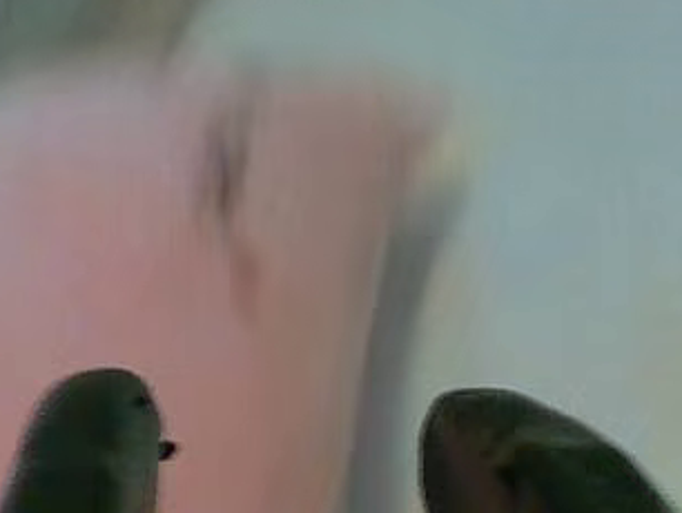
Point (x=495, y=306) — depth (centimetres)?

About 38.1 cm.

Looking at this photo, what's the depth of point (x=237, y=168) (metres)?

About 0.284 m.

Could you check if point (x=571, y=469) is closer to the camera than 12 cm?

Yes.

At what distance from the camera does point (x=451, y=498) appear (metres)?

About 0.094 m.

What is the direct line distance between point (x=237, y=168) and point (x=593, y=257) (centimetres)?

About 17.4 cm.

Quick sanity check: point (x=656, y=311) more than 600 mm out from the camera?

No.

